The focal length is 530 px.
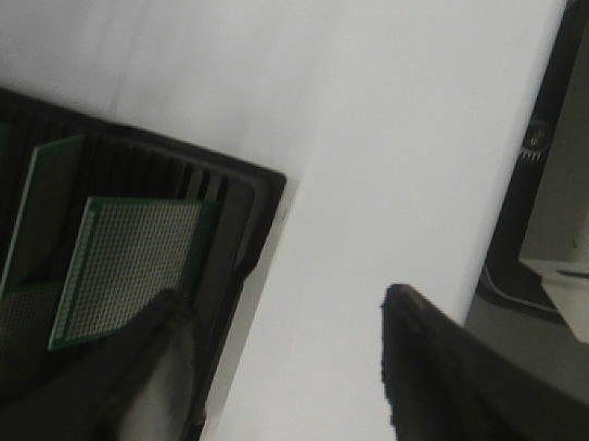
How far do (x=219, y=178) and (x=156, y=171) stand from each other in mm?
32

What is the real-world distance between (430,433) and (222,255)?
17.1 cm

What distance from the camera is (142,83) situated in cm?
29.1

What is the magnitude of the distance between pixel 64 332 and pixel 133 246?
0.131ft

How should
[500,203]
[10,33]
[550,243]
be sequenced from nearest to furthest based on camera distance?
[500,203], [10,33], [550,243]

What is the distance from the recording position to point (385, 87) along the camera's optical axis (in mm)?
275

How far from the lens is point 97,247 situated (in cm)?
19.5

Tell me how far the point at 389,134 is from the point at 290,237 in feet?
0.245

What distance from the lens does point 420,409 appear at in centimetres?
9.8

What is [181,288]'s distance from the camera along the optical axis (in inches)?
9.87

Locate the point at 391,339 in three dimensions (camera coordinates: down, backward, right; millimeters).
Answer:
(25, -113, 20)

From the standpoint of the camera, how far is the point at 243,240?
0.842 feet

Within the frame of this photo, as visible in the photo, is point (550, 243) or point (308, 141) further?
point (550, 243)

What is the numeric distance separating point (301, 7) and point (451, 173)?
0.387 feet

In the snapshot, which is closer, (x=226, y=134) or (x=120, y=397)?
(x=120, y=397)

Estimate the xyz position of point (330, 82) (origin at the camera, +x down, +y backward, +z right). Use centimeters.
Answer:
(-7.3, -27.8, 1.9)

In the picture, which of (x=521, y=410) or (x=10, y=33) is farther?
(x=10, y=33)

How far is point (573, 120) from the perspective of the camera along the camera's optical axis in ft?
2.588

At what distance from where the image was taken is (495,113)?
0.268 metres

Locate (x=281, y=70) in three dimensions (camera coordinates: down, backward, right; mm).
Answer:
(-80, -281, -7)

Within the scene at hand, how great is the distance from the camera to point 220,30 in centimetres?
28.5

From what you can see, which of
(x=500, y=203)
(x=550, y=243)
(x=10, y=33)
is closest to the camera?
(x=500, y=203)

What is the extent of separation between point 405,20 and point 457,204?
9.8cm
